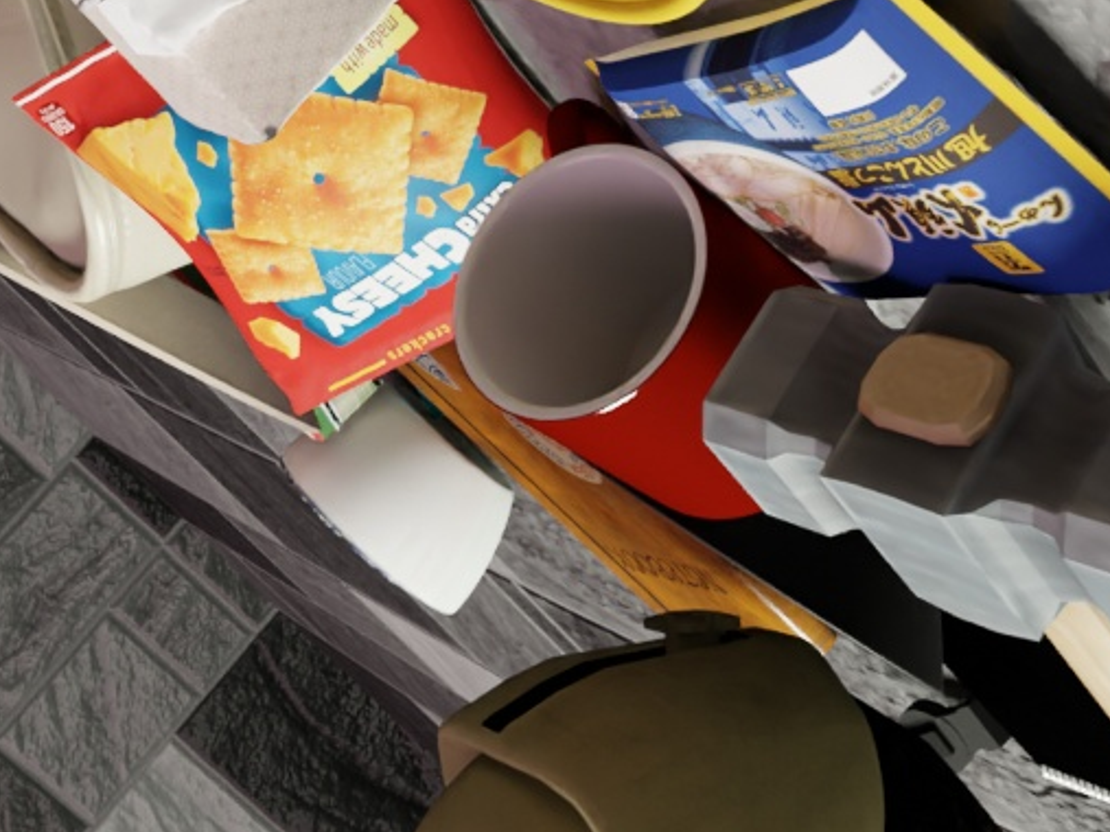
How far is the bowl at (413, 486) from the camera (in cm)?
98.0
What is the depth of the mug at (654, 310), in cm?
52.5
